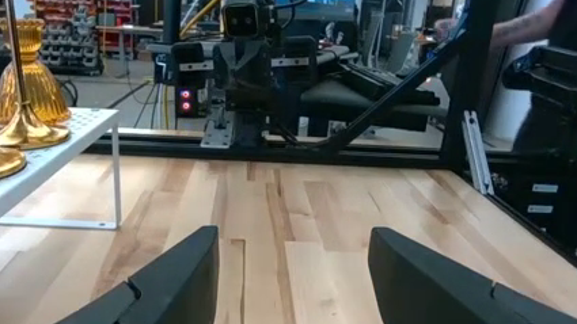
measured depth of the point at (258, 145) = 73.8 centimeters
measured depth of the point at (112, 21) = 334.5 centimeters
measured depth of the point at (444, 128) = 80.1 centimeters
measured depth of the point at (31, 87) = 38.0 centimeters
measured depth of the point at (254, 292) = 39.9 centimeters
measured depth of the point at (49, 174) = 31.2 centimeters
